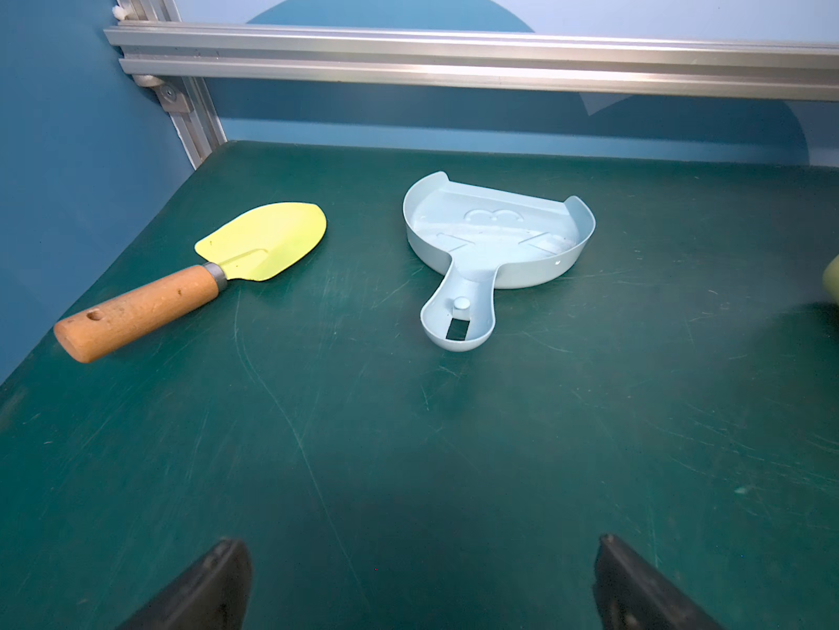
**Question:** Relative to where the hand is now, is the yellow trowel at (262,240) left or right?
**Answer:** Left for the yellow trowel at (262,240).

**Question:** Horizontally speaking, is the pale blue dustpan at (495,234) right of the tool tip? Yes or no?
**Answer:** yes

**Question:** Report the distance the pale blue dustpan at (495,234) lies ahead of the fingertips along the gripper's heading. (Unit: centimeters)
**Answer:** I'd say 22.1 centimeters.

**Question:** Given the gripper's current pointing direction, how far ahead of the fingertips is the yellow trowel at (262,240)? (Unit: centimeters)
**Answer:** 20.8 centimeters from the fingertips.

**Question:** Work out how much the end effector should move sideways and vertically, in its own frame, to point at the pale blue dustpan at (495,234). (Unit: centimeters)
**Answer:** Move 5.8 centimeters to the right and 2.1 centimeters up.

